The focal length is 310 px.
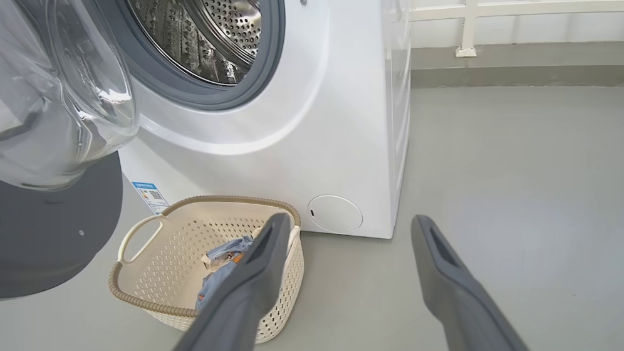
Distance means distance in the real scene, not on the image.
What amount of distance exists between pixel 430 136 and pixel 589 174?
368 millimetres

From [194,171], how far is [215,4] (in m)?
0.33

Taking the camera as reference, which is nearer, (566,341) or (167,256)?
(566,341)

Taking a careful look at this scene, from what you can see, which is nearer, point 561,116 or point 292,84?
point 292,84

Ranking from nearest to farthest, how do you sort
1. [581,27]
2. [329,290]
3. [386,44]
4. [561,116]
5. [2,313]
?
[386,44] < [329,290] < [2,313] < [561,116] < [581,27]

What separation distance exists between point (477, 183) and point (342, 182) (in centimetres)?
35.1

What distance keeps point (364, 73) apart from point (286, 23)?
0.386ft

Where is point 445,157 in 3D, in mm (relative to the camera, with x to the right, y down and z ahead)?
(336, -47, 755)

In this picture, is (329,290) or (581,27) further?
(581,27)

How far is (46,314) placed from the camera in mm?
635

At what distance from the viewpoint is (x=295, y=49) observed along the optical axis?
40.8cm

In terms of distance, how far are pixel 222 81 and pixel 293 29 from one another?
0.22 m

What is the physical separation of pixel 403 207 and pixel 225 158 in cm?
36.8

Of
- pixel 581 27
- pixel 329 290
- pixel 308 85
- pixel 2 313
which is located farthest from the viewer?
pixel 581 27

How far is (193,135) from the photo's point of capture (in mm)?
572

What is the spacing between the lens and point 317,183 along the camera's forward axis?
1.736ft

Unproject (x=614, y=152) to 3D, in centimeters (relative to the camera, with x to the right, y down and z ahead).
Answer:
(70.1, -5.3, 64.4)

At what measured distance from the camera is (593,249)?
47.8 cm

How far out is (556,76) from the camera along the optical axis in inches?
35.77

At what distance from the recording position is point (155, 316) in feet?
1.56

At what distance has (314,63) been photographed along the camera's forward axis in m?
0.41

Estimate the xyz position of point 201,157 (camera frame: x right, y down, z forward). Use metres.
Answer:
(-0.199, -0.033, 0.580)

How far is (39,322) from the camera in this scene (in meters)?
0.62
